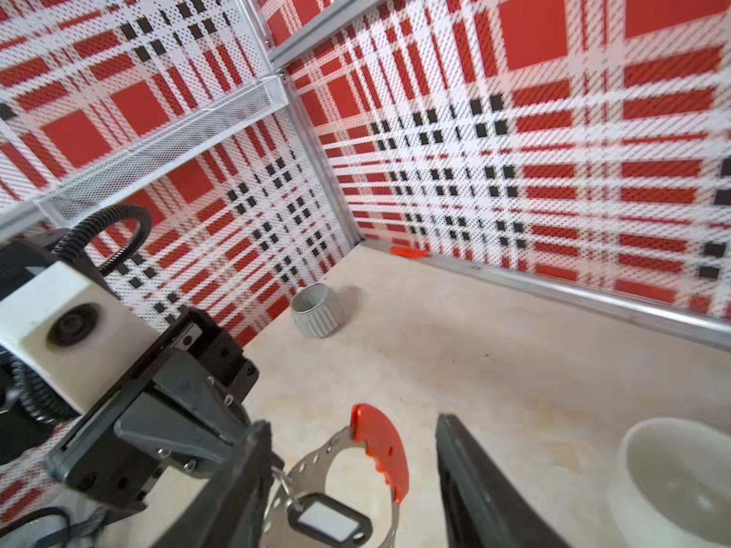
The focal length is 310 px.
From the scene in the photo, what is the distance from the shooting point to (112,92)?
52.8 cm

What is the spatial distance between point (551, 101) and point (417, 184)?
0.281 meters

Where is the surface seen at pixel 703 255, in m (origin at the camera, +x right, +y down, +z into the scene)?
(0.405, -0.021, 0.386)

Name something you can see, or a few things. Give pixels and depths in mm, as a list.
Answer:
- keys (331, 521): 145 mm

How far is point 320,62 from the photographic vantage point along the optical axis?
0.598m

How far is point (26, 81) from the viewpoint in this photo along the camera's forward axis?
462 mm

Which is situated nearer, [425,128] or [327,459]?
[327,459]

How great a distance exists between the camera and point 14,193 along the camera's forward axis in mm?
480

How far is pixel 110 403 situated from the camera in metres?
0.158

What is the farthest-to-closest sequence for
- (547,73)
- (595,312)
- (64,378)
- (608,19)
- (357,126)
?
(357,126)
(595,312)
(547,73)
(608,19)
(64,378)

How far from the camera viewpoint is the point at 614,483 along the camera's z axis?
276mm

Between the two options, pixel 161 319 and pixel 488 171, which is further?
pixel 161 319

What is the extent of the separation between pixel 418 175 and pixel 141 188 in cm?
52.0

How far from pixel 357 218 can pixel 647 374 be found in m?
0.671

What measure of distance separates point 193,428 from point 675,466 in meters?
0.371

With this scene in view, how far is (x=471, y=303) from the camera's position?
1.789ft

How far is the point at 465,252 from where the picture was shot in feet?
2.200

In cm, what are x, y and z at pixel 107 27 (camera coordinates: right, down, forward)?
(-44.9, -40.0, 50.7)
